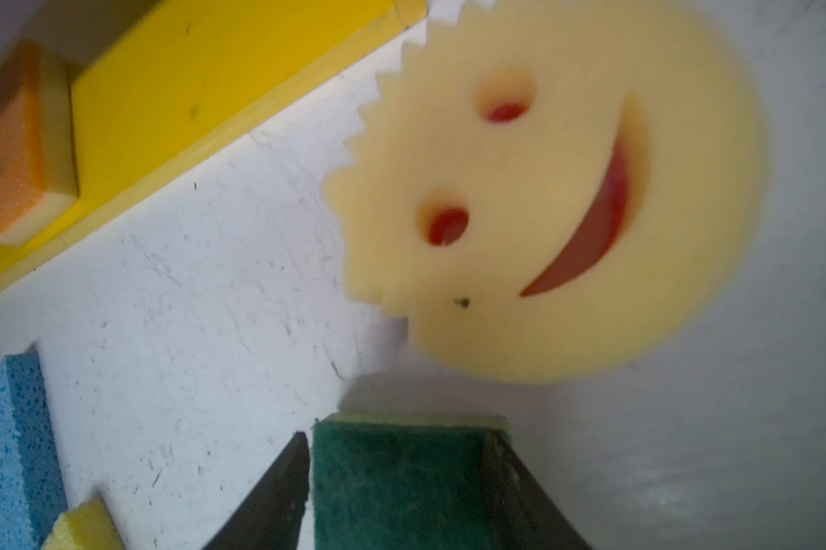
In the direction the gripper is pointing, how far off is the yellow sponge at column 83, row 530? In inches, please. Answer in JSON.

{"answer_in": 1.1}

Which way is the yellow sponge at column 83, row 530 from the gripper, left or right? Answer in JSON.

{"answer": "left"}

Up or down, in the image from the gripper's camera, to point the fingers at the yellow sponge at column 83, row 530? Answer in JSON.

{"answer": "down"}

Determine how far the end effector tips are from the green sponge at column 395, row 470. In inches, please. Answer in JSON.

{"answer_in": 0.2}

